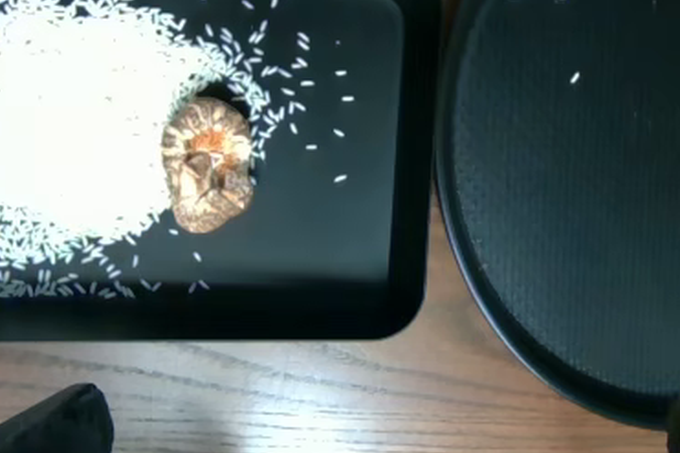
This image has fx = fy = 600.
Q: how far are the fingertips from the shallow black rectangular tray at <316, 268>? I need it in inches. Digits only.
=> 9.1
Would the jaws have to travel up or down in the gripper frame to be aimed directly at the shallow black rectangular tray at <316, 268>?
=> down
